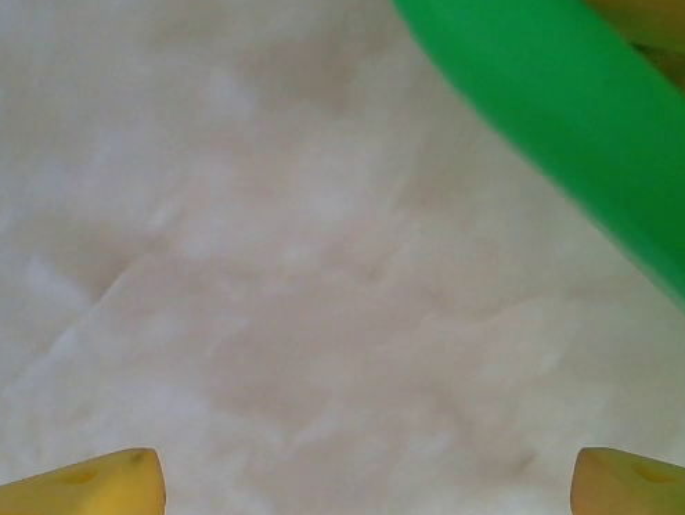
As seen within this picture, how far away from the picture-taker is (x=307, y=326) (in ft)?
0.55

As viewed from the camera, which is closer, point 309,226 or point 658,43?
point 658,43

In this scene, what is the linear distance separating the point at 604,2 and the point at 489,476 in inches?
5.29

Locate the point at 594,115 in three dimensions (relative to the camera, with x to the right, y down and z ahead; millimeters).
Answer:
(51, -29, 109)

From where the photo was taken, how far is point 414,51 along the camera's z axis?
0.15 m

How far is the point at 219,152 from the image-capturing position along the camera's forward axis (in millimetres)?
166

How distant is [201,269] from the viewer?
0.561ft

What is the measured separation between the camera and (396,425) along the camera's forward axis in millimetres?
165

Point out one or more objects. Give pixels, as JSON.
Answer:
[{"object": "green bin", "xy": [587, 140]}]

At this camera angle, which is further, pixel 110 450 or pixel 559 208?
pixel 110 450

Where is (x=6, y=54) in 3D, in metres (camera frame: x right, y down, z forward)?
(-0.106, -0.064, 0.175)

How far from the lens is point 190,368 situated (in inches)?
6.90

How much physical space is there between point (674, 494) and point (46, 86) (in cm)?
19.2

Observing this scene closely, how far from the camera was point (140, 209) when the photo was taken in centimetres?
17.3

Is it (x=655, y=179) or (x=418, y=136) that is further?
(x=418, y=136)

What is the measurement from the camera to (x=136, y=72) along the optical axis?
16.8cm

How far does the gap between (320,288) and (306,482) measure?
0.06 meters
